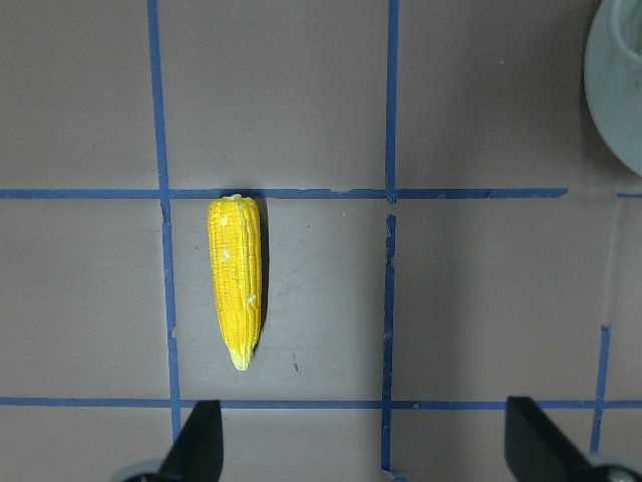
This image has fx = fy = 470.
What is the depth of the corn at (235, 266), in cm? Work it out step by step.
Actual span ≈ 16.0 cm
Opposite edges: (232, 196), (241, 370)
Span in pixels = √((241 - 232)² + (370 - 196)²) = 174 px
Depth = focal length × actual span / span in pixels = 470 × 16.0 / 174 = 43.2 cm
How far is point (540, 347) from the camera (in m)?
0.452
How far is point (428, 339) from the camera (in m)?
0.452
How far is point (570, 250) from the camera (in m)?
0.431
